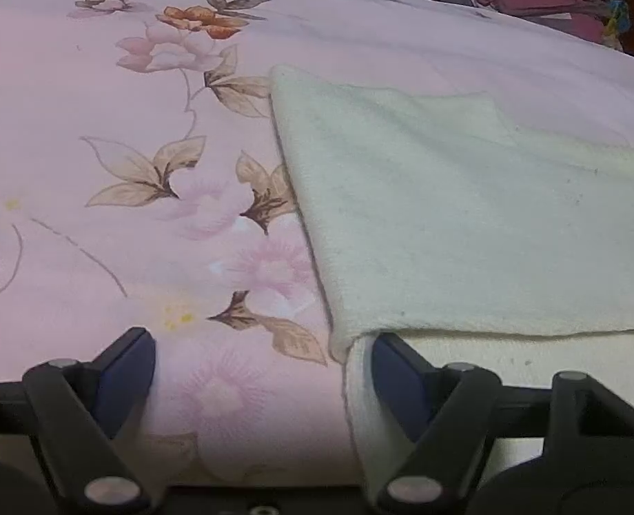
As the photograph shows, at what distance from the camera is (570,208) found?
24.1 centimetres

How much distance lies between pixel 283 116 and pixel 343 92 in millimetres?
48

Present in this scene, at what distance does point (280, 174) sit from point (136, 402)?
0.369ft

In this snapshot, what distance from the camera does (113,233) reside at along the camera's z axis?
0.165 meters

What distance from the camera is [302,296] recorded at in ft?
0.545

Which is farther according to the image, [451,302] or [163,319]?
[451,302]

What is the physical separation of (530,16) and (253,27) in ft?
3.875

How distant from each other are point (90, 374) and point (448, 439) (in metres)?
0.076

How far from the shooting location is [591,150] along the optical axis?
0.298m

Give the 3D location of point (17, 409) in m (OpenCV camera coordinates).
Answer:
(-0.058, 0.031, 0.085)

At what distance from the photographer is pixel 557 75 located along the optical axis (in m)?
0.373

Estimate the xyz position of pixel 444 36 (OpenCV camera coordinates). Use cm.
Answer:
(10.2, -17.0, 36.4)

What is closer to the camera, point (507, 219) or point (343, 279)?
point (343, 279)

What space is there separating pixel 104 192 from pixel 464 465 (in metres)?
0.157

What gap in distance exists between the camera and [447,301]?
0.179m

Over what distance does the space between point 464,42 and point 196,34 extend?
0.213 metres

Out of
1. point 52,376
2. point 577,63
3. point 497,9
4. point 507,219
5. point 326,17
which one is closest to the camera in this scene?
point 52,376

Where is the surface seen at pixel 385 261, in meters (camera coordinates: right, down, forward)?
(0.025, 0.002, 0.185)

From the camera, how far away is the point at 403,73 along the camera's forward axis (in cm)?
29.8

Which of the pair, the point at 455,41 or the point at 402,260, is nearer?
the point at 402,260

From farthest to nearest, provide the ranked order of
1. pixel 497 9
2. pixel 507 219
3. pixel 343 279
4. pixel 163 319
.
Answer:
pixel 497 9 > pixel 507 219 > pixel 343 279 > pixel 163 319

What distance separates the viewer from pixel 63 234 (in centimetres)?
15.9

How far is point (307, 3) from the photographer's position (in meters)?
0.345
